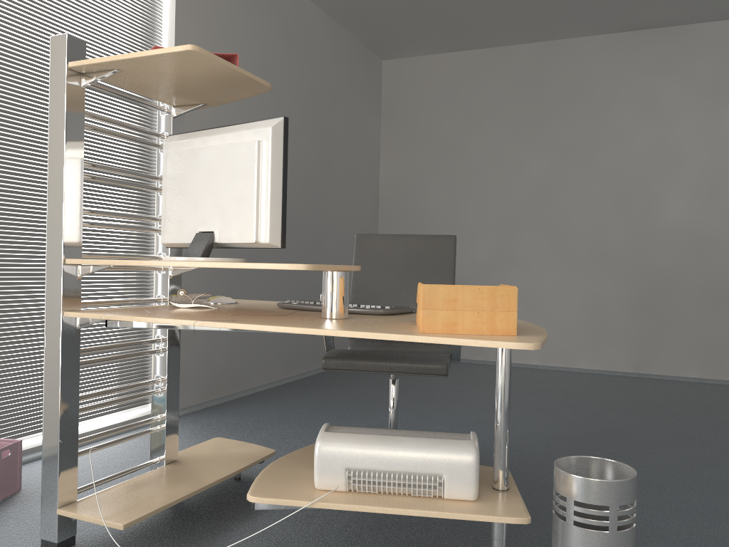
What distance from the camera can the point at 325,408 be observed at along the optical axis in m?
3.94

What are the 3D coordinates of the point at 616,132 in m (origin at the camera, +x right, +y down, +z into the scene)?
(2.21, -1.24, 5.53)

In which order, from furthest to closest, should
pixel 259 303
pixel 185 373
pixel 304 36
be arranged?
pixel 304 36
pixel 185 373
pixel 259 303

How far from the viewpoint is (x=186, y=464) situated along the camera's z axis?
2349 millimetres

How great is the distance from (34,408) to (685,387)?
179 inches

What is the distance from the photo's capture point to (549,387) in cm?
482

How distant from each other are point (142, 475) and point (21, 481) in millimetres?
672

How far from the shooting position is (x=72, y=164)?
75.6 inches

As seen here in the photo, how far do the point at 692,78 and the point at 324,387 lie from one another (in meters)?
3.97

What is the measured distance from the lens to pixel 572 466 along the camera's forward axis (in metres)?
1.77

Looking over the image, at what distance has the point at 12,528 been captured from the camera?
2077mm

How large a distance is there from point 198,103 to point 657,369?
463 centimetres

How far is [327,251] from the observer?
5.39 m

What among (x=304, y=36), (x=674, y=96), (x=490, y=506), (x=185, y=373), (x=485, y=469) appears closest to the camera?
(x=490, y=506)

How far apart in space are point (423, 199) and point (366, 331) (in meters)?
4.84

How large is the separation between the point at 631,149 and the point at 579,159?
0.44 metres

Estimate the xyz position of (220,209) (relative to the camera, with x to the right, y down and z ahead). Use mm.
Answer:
(-428, -189, 1874)

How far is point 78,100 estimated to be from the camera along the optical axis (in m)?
1.93

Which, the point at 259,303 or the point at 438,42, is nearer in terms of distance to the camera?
the point at 259,303

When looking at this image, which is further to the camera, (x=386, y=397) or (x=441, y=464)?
(x=386, y=397)

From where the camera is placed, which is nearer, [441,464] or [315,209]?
[441,464]

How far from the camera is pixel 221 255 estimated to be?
4.03 meters

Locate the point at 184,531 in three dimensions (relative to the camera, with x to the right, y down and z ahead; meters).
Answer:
(-0.59, 0.85, 2.08)
